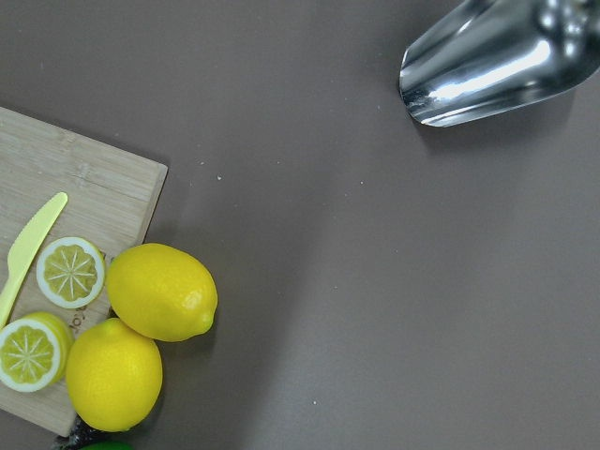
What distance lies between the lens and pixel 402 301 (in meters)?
0.349

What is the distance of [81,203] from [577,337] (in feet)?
1.347

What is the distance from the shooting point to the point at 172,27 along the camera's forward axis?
0.376m

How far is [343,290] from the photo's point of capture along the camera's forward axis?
35.4 cm

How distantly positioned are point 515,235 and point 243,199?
0.725 ft

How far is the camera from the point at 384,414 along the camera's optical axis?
13.66 inches

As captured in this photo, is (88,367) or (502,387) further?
(502,387)

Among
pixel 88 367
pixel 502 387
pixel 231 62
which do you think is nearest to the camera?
pixel 88 367

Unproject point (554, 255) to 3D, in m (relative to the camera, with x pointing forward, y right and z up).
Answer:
(0.338, 0.199, -0.025)

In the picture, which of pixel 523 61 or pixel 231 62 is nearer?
pixel 523 61

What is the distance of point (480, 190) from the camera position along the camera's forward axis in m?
0.345

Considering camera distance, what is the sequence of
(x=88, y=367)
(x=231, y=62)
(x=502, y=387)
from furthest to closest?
(x=231, y=62), (x=502, y=387), (x=88, y=367)

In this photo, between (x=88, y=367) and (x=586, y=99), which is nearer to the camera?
(x=88, y=367)

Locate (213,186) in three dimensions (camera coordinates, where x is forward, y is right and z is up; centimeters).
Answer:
(36.8, -7.4, 3.2)

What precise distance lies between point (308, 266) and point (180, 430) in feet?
0.576

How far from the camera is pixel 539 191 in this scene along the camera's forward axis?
1.117ft

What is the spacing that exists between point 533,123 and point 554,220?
7.9 centimetres

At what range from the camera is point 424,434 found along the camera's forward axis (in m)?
0.343

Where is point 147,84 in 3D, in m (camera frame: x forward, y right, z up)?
(0.377, -0.133, 0.121)

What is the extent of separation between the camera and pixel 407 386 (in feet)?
1.135

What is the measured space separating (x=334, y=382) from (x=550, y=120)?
272 mm

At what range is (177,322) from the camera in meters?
0.311

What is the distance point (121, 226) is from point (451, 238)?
0.269m
